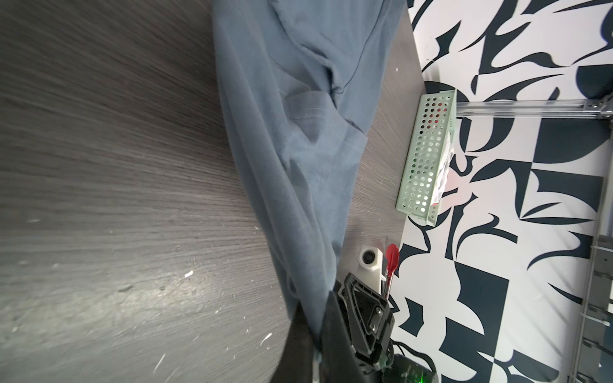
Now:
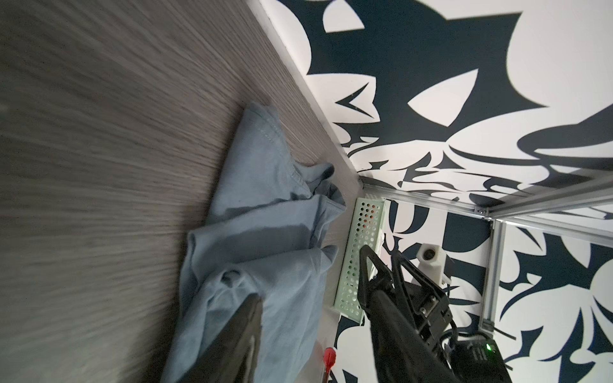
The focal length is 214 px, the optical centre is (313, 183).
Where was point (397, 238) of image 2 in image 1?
[470, 158]
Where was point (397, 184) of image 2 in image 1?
[471, 86]
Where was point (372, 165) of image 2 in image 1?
[439, 44]
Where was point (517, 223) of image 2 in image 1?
out of view
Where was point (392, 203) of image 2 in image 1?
[464, 121]
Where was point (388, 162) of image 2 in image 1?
[459, 28]
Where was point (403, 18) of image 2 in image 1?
out of view
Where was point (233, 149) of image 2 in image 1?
out of view
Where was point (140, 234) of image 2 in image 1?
out of view
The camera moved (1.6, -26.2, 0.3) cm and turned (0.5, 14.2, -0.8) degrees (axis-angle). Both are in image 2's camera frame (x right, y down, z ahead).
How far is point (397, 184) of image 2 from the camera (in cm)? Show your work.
Match in image 1: (471, 86)
Lens distortion: small, but non-square pixels can throw off triangulation
Estimated depth ≈ 73.0 cm
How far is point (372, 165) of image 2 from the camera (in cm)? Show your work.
Match in image 1: (439, 44)
Lens distortion: small, but non-square pixels can throw off triangulation
Estimated depth ≈ 58.3 cm
